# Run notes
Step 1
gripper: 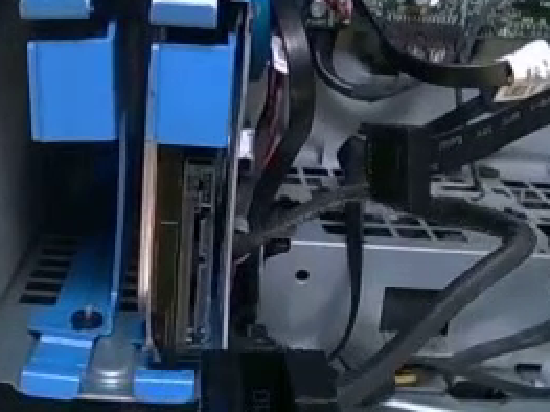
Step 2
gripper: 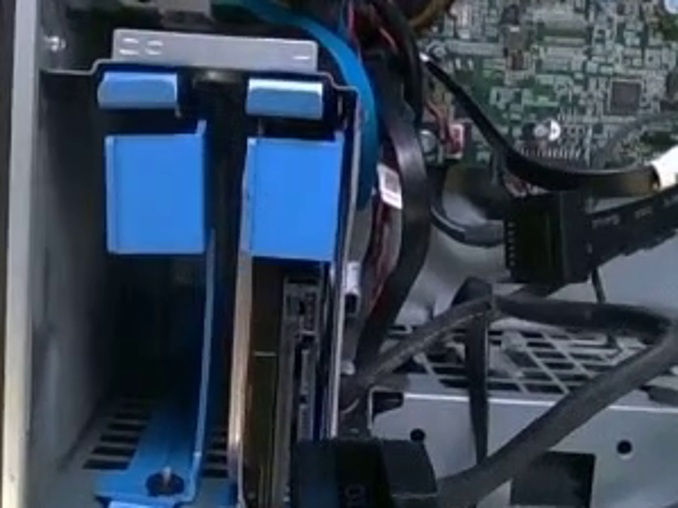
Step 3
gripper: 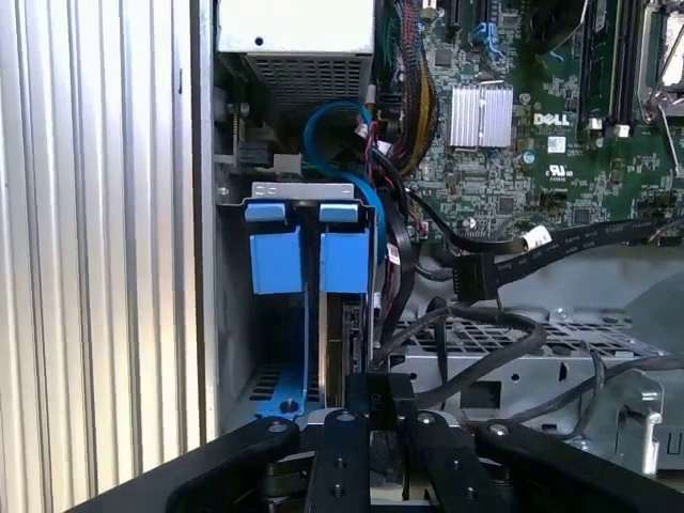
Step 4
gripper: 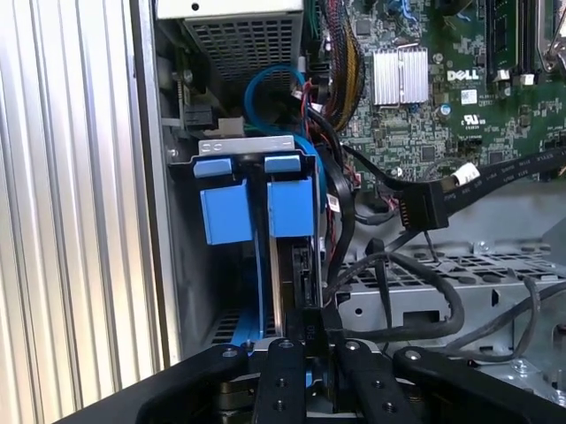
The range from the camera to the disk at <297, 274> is 171 mm.
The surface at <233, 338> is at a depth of 212 mm.
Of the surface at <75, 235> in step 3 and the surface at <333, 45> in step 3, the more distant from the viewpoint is the surface at <75, 235> in step 3.
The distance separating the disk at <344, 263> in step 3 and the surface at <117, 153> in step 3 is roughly 247 mm.
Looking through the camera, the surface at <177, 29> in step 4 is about 156 mm away.
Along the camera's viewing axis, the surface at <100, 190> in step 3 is 333 mm out.
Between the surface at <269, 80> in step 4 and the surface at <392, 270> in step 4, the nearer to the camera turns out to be the surface at <269, 80> in step 4.
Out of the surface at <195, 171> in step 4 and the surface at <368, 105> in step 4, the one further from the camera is the surface at <368, 105> in step 4.
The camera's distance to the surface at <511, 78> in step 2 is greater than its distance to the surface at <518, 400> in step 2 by 60 mm.
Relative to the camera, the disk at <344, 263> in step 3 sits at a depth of 184 mm.
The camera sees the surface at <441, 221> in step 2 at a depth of 332 mm.
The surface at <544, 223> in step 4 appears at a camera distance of 311 mm.
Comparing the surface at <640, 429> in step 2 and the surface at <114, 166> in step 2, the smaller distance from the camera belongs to the surface at <114, 166> in step 2.
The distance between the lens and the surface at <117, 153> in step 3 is 331 mm.
